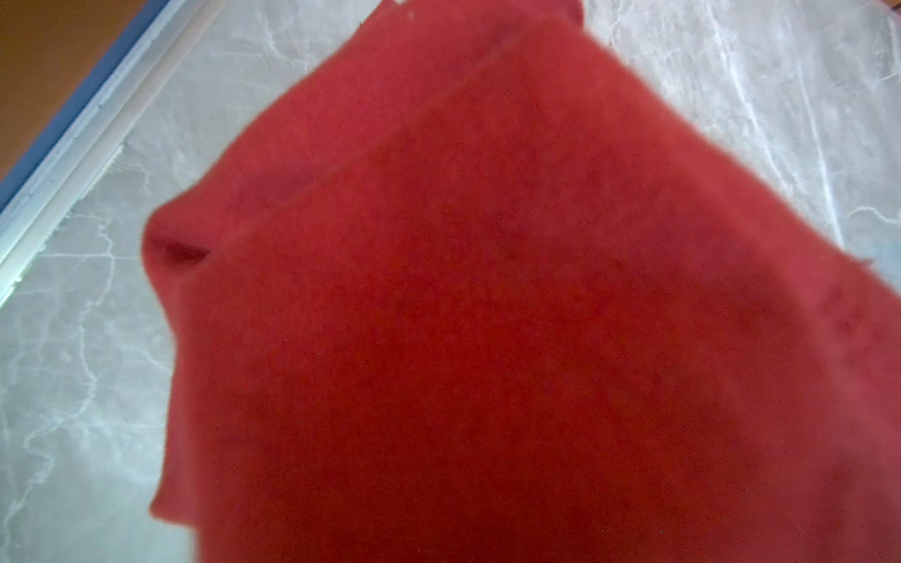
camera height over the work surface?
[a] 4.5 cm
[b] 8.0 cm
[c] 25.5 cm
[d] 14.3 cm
[d]
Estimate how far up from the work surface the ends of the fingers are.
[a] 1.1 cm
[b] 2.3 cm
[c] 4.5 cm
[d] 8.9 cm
[c]
